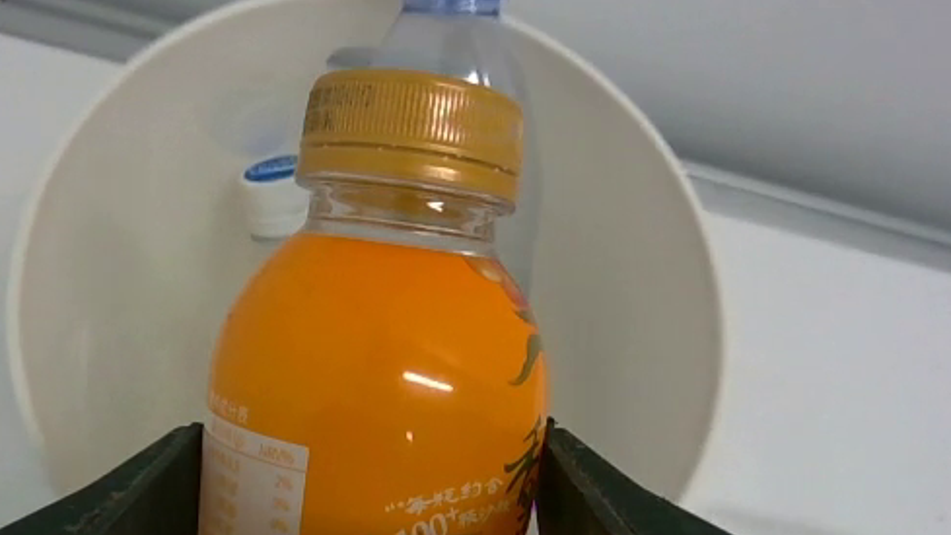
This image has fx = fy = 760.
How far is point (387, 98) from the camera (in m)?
0.13
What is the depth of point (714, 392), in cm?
20.3
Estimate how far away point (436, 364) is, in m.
0.12
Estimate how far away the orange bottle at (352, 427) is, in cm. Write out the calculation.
Physical size: about 5.6 cm
Edges: (212, 414), (539, 446)
Size in the image = sqrt((539 - 212)^2 + (446 - 414)^2) = 329 px
Distance from the camera = focal length * physical size / size in the image = 760 * 5.6 / 329 = 12.9 cm
